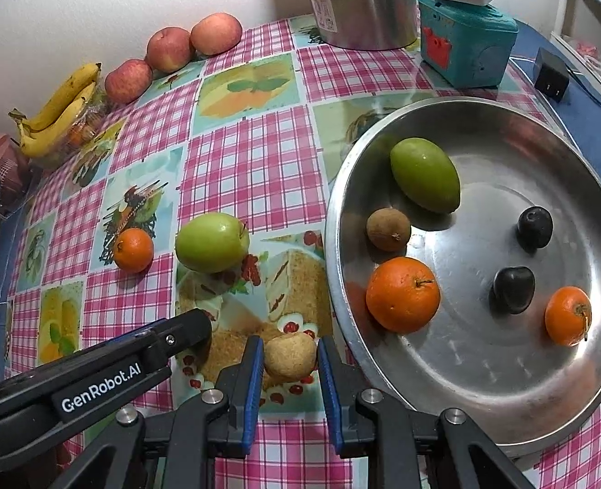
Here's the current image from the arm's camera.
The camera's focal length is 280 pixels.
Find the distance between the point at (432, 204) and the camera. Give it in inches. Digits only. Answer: 6.3
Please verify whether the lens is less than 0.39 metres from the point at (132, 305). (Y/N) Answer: Y
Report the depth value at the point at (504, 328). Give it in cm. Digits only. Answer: 13.5
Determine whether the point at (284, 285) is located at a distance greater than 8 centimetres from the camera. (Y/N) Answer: Y
